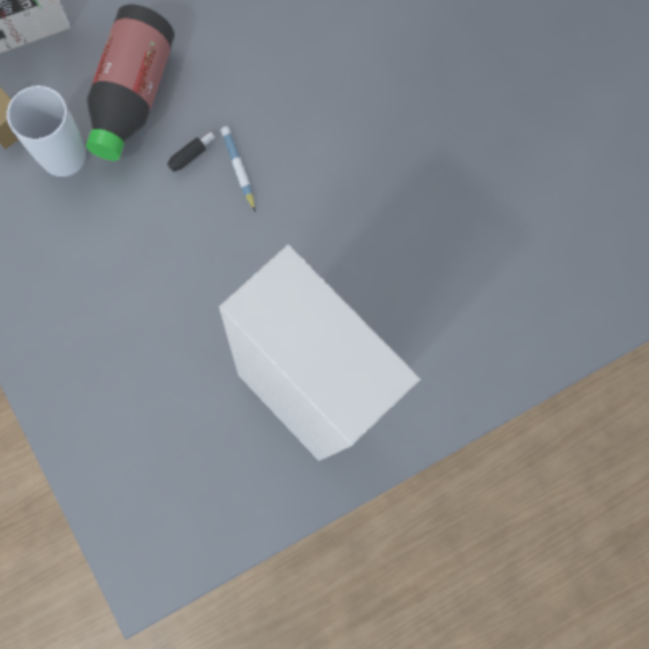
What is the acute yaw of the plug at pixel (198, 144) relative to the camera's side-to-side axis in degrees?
41
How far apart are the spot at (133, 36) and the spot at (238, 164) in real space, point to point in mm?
139
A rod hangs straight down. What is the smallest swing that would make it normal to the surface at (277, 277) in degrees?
0
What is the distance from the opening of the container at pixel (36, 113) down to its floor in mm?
68
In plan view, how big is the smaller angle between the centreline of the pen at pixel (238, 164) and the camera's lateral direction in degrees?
70
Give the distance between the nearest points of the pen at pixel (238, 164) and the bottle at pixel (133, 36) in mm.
65
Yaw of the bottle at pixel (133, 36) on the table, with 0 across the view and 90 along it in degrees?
75
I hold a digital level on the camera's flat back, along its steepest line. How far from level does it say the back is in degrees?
14
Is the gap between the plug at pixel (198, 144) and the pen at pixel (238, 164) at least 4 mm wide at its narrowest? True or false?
true
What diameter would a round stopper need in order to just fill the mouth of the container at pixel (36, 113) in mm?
46
